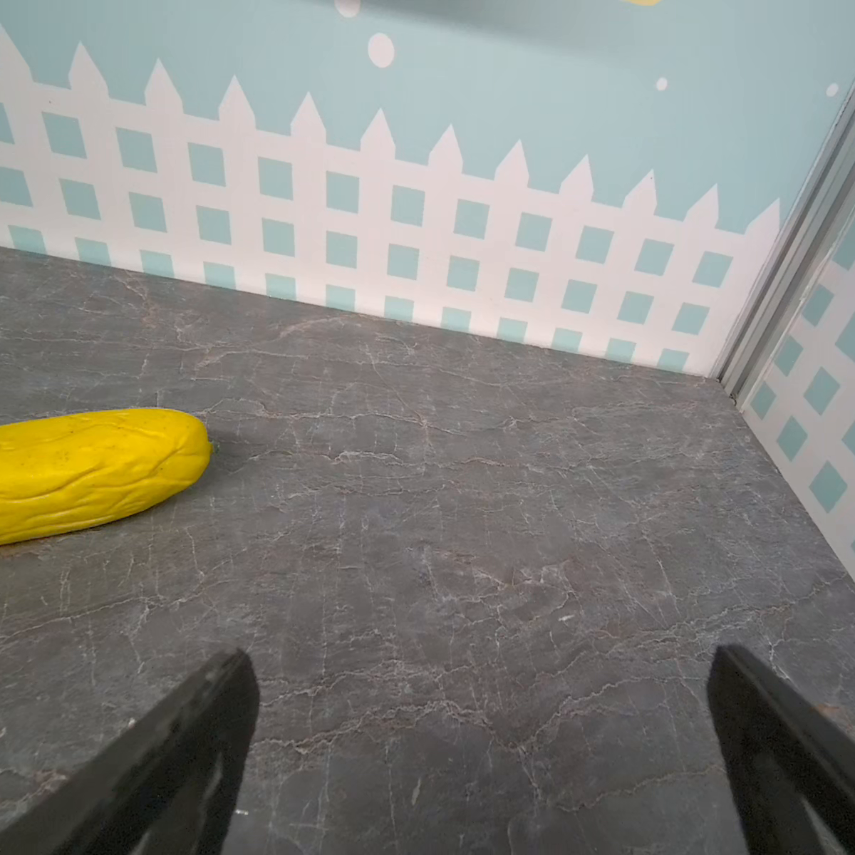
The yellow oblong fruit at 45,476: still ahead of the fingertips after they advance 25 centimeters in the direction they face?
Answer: no
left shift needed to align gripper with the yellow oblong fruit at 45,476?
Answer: yes
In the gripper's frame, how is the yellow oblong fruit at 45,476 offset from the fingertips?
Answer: left by 18.3 centimeters, down by 2.9 centimeters and forward by 10.9 centimeters
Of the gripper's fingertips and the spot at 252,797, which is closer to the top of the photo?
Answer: the gripper's fingertips
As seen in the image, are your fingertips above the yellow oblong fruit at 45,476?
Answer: no
